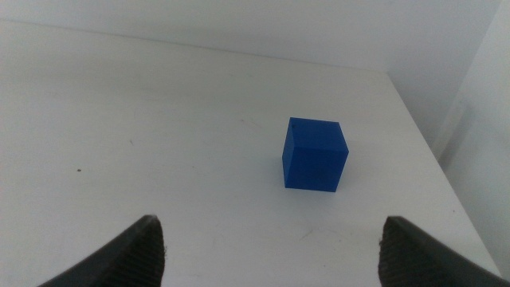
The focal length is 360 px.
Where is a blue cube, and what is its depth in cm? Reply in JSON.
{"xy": [315, 151], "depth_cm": 32.9}
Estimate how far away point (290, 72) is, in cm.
58.6
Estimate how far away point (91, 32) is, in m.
0.60
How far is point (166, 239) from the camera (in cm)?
29.2
